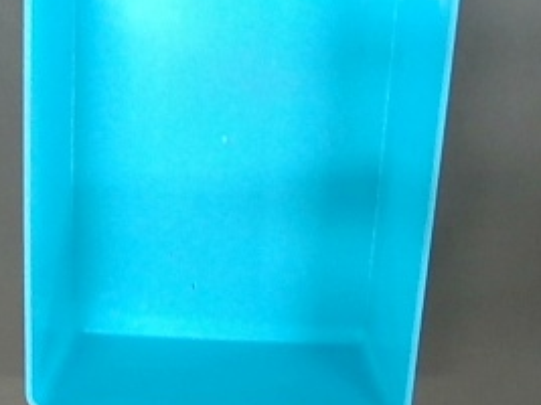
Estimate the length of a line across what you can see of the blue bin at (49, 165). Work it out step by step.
True size ≈ 24.6 cm
Edges: (23, 144), (440, 166)
Size in the image = √((440 - 23)² + (166 - 144)²) = 418 px
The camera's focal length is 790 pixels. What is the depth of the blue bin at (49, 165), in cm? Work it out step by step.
Distance from the camera = focal length · true size / size in the image = 790 · 24.6 / 418 = 46.5 cm
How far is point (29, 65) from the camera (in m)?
0.445
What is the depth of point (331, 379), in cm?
54.5
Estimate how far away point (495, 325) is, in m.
0.589
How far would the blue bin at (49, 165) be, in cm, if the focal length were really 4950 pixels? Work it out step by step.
Distance from the camera = focal length · true size / size in the image = 4950 · 24.6 / 418 = 291.3 cm
